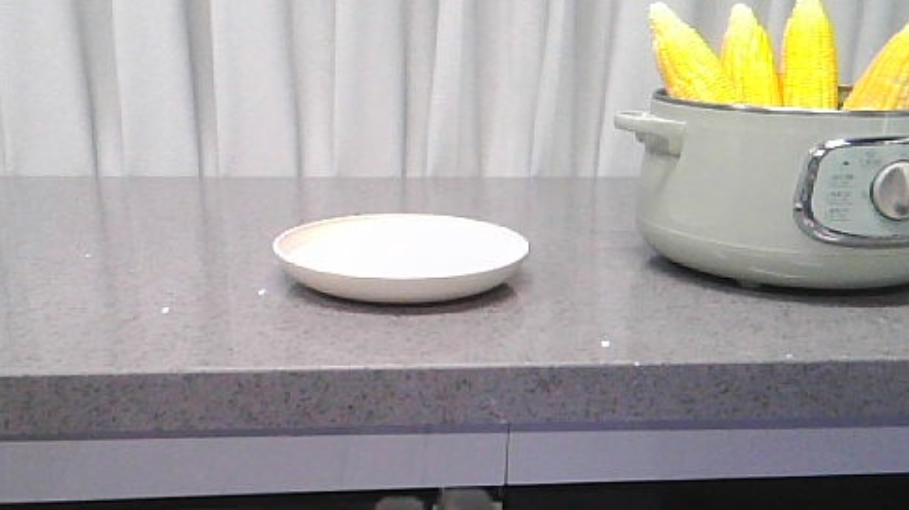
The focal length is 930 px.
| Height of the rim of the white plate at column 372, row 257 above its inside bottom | 2.2 centimeters |
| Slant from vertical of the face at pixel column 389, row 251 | 83° |
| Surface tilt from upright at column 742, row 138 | 5° |
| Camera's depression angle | 15° |
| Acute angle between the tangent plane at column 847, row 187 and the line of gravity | 7° |
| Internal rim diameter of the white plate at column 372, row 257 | 18.7 centimeters |
